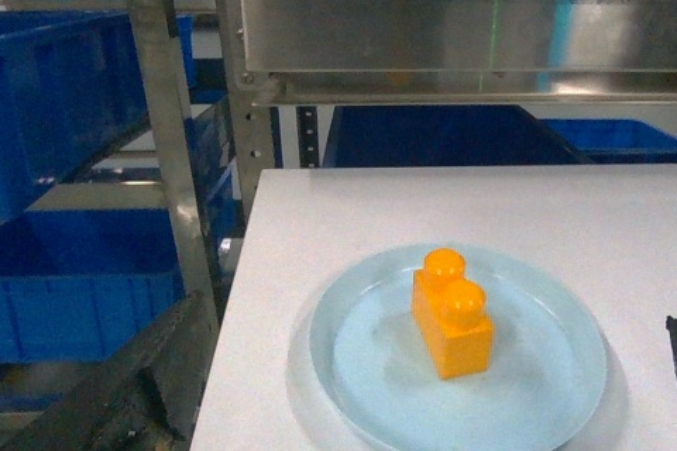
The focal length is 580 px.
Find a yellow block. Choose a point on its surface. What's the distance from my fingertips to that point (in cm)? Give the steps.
Where the fingertips would meet: pixel (438, 325), depth ≈ 10.0 cm
Yellow block: pixel (450, 314), depth ≈ 32.8 cm
Forward = object depth - fingertip depth = 32.8 - 10.0 = 22.8 cm
Right of the fingertips ≈ 2.7 cm
Down from the fingertips ≈ 4.5 cm
Straight-line distance = sqrt(forward^2 + right^2 + down^2) = sqrt(22.8^2 + 2.7^2 + 4.5^2) = 23.4 cm
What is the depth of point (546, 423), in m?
0.320
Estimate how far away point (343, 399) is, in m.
0.330
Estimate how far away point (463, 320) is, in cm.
32.7
